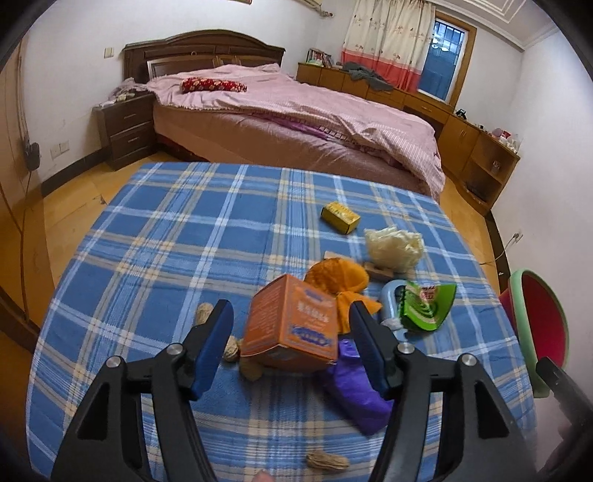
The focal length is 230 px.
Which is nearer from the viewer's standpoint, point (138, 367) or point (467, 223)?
point (138, 367)

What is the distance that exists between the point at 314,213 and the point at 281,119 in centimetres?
79.8

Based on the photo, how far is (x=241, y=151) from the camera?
1026 millimetres

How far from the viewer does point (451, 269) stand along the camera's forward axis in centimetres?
25.6

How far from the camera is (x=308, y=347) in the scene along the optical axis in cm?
11.6

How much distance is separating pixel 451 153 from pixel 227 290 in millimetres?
3086

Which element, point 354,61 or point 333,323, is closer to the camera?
point 333,323

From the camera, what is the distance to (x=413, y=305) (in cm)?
19.3

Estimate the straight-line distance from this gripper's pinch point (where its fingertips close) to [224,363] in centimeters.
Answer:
7.2

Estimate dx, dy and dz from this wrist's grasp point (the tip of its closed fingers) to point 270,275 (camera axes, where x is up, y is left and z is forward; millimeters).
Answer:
(7, 21, 77)

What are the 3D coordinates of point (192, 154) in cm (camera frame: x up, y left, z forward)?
(57.5, 63.9, 126.5)

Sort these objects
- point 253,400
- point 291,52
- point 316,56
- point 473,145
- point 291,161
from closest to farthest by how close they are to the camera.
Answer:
point 253,400, point 291,161, point 473,145, point 291,52, point 316,56

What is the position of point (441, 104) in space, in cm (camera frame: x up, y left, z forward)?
(197.7, -206.8, 224.4)

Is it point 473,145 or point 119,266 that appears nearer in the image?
point 119,266

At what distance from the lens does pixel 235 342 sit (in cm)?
14.7

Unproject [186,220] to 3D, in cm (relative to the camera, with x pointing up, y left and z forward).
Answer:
(2.8, 12.3, 24.1)

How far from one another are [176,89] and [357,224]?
167.0 centimetres

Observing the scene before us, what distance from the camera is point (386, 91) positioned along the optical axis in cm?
233.4

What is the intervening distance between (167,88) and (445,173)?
310.6 centimetres

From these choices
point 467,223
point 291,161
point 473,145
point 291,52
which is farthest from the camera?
point 291,52

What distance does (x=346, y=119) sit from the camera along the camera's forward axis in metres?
0.813

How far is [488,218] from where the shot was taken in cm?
171.1

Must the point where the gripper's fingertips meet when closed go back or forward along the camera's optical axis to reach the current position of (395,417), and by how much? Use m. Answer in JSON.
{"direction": "back", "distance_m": 0.085}

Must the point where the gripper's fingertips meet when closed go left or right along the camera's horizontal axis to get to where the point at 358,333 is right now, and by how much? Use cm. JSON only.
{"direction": "right", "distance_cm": 3.0}

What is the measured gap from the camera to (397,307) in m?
0.183

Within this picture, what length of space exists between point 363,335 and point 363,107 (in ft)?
5.810

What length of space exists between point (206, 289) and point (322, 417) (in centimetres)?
14.0
